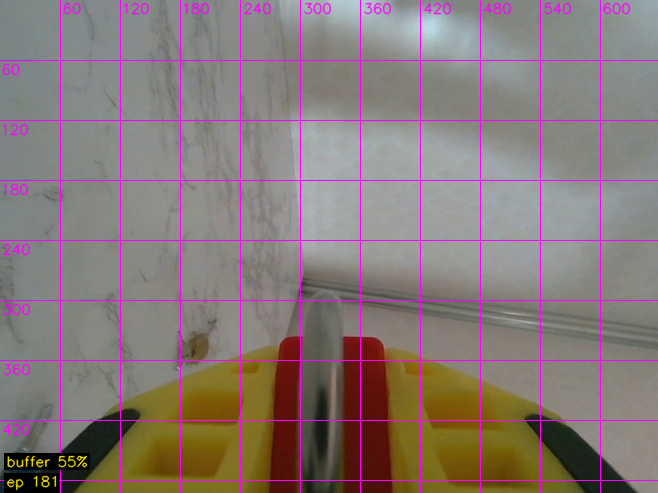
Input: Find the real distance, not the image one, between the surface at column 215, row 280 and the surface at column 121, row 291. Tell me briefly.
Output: Around 0.163 m.
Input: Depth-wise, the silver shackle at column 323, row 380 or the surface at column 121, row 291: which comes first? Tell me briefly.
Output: Closer: the silver shackle at column 323, row 380
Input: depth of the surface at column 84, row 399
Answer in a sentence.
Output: I'd estimate 0.259 m.
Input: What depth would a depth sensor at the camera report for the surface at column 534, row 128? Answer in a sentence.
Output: I'd estimate 0.578 m.
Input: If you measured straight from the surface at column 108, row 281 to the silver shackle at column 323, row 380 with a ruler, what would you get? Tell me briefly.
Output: Around 0.249 m, point to point.
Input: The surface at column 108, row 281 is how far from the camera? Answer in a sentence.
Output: It's about 0.266 m away.
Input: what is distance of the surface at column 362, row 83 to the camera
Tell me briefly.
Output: About 0.584 m from the camera.
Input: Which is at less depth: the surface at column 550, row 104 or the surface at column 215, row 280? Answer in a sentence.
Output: I'd say the surface at column 215, row 280.
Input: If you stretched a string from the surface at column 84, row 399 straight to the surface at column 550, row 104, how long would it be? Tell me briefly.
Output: Approximately 0.619 m.
